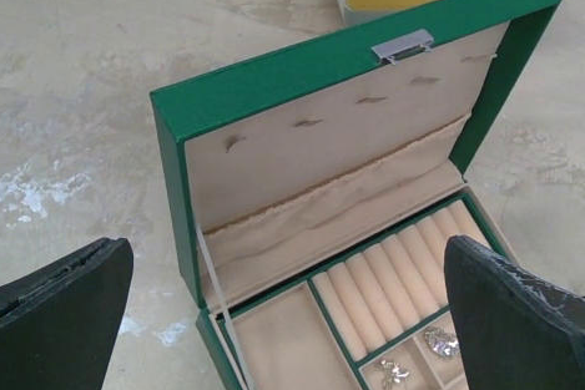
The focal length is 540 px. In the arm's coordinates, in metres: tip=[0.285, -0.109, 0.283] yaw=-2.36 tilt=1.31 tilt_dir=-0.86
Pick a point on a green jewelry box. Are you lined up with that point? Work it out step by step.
Green jewelry box: at (322, 137)
Going straight down, the gripper lands at: (214, 353)
Gap right in the image ≈ 0.042 m
Gap up in the image ≈ 0.102 m
Image right, in the arm's axes = (cos(yaw), sin(yaw)) = (cos(-2.36), sin(-2.36)) = (-0.710, -0.704)
Image up, in the arm's axes = (-sin(yaw), cos(yaw)) = (0.704, -0.710)
Move = gap right * image right + gap up * image up = 0.042 * (-0.710, -0.704) + 0.102 * (0.704, -0.710) = (0.042, -0.102) m
Target = tip + move = (0.285, -0.109) + (0.042, -0.102) = (0.327, -0.211) m
Distance to move = sqrt(0.042^2 + (-0.102)^2) = 0.110 m
Lined up (within 0.02 m)? 0.110 >= 0.02, so no
